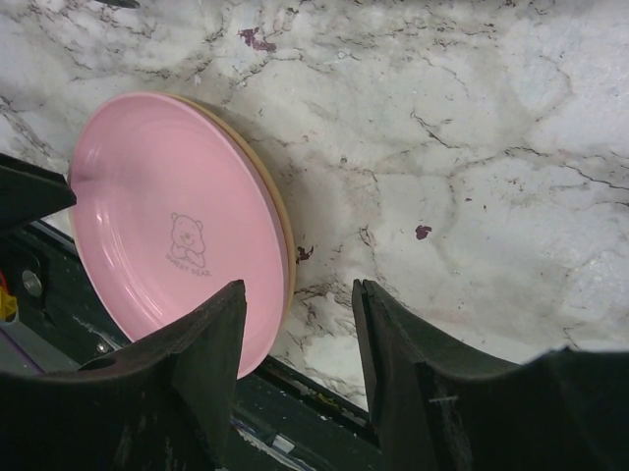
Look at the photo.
Query: Sliding the scalloped pinkish-red plate located at <175, 220> straight sideways out of the frame, which way is the shorter trip, right or left?
A) left
B) right
Result: A
Query: Would rotating the camera to the right push the scalloped pinkish-red plate located at <175, 220> further from the centre of view?
A) yes
B) no
Result: A
